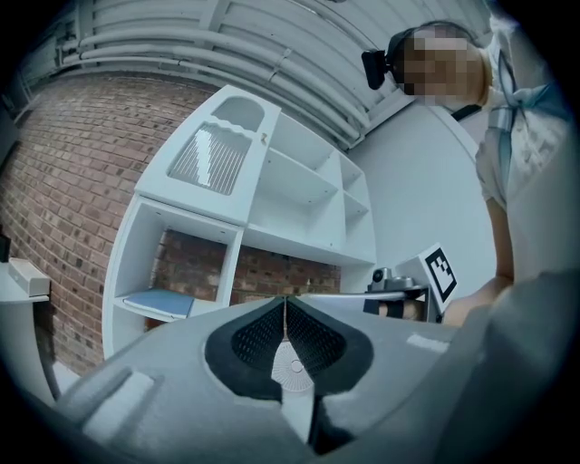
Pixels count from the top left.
Operator: How far is the spot at pixel (231,146) from me, looking through this camera?
(A) 141 centimetres
(B) 73 centimetres
(C) 271 centimetres
(D) 38 centimetres
Robot: D
Operator: When you look at this photo, can you tell me which of the two, the spot at pixel (182,198) or the spot at pixel (381,235), is positioned farther away from the camera that took it?
(A) the spot at pixel (381,235)
(B) the spot at pixel (182,198)
Robot: A
Operator: Figure out whether the spot at pixel (325,268) or the spot at pixel (382,162) is nearer the camera.
(A) the spot at pixel (325,268)
(B) the spot at pixel (382,162)
Robot: A
